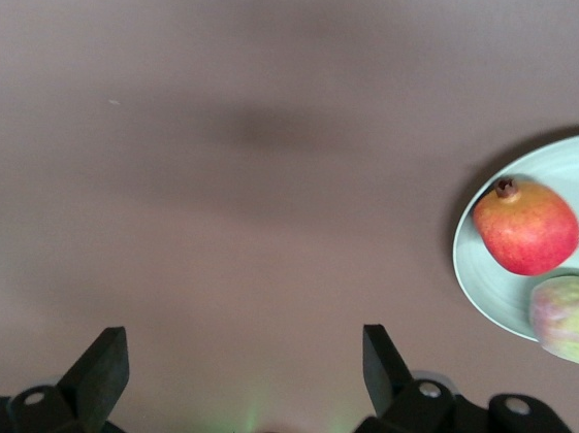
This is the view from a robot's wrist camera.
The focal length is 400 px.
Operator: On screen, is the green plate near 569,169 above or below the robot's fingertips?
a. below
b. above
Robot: b. above
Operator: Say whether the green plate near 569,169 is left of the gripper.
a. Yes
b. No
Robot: b. No
